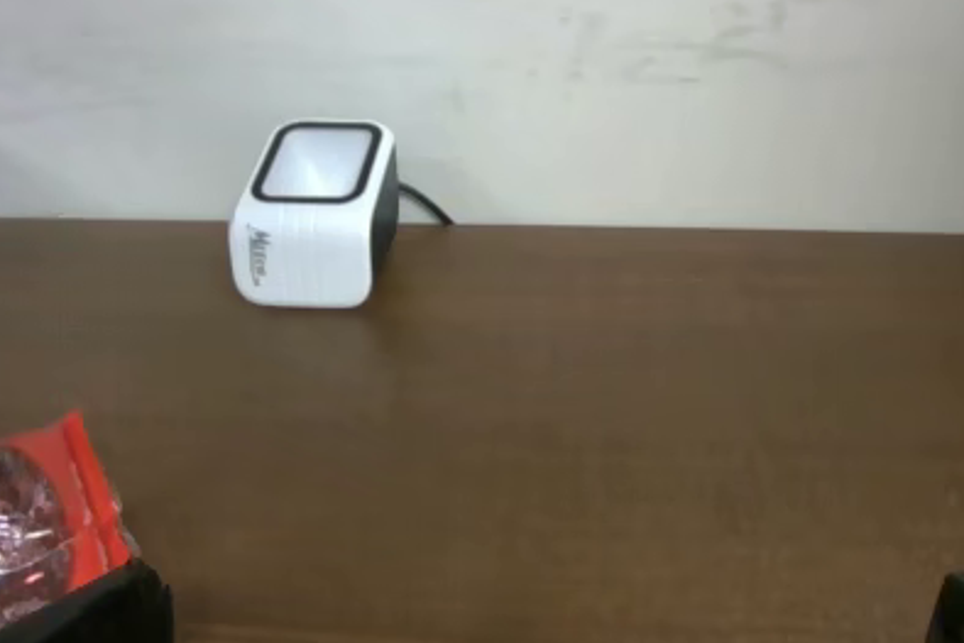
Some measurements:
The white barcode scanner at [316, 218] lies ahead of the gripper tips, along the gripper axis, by 40 cm.
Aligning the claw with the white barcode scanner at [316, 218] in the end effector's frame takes 14 cm left and 8 cm down.
